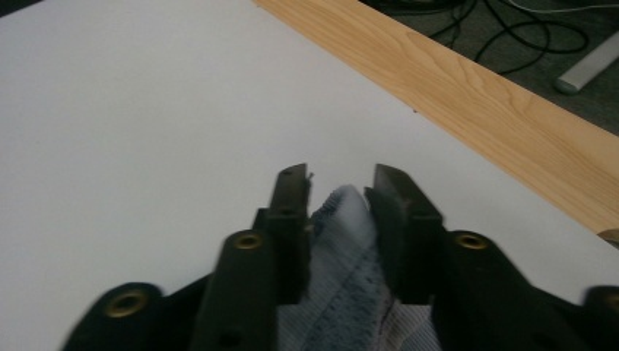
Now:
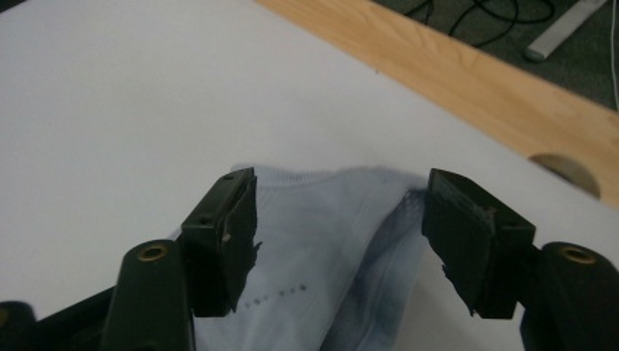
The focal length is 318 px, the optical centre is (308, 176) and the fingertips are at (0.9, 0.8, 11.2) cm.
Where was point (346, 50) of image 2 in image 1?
[378, 80]
